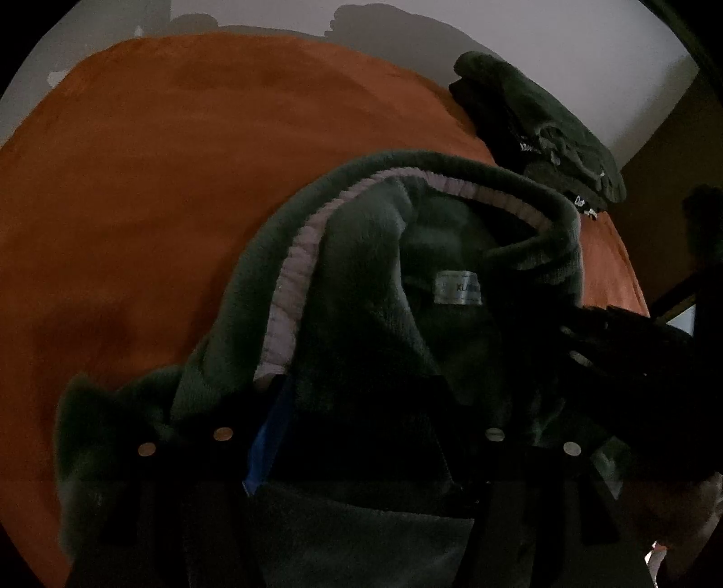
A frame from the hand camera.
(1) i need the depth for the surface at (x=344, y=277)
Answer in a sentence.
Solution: The distance from the camera to the surface at (x=344, y=277) comes out to 11 cm.
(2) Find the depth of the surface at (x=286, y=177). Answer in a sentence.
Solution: The surface at (x=286, y=177) is at a depth of 17 cm.
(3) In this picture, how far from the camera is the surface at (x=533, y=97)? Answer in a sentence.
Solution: In camera coordinates, the surface at (x=533, y=97) has a depth of 27 cm.
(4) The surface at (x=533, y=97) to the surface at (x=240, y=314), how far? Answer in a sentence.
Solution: The surface at (x=533, y=97) and the surface at (x=240, y=314) sit about 47 cm from each other.
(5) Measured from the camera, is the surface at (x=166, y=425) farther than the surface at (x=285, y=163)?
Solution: No
